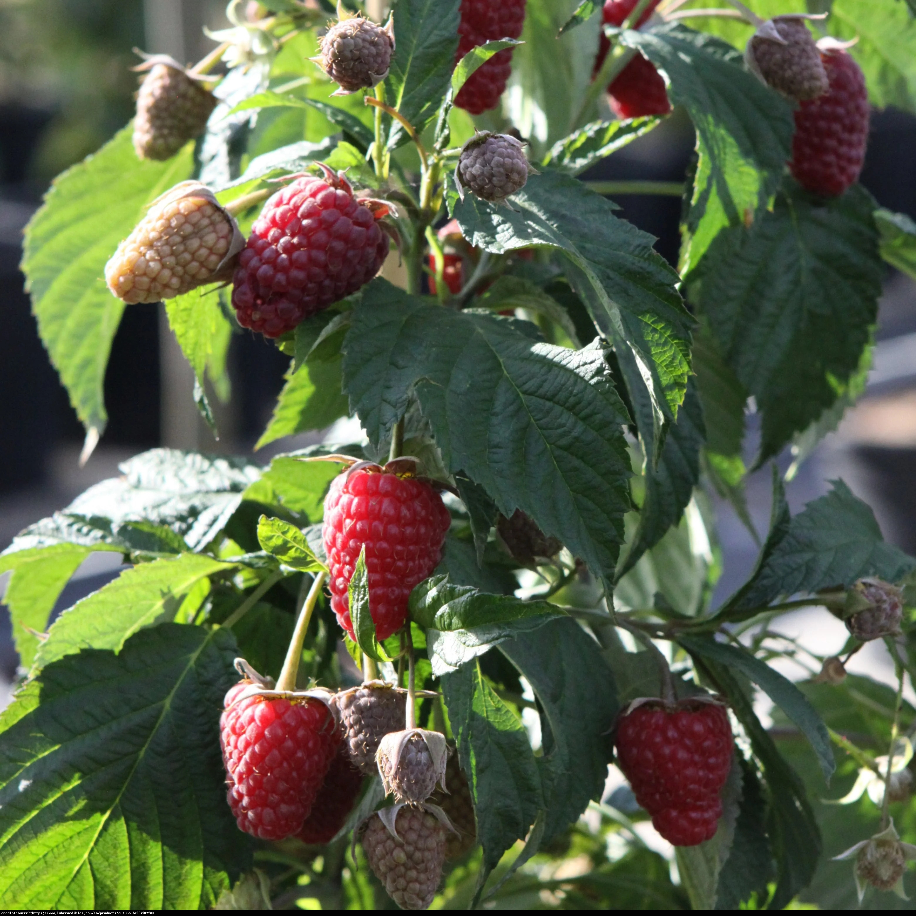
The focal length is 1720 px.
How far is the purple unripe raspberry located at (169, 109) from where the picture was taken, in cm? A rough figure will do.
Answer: around 34 cm
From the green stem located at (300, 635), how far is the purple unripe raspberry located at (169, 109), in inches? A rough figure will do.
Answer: around 5 in
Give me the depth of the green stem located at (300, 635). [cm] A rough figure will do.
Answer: around 28 cm
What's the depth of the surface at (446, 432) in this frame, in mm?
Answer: around 269 mm
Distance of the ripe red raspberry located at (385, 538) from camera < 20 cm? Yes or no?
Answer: no
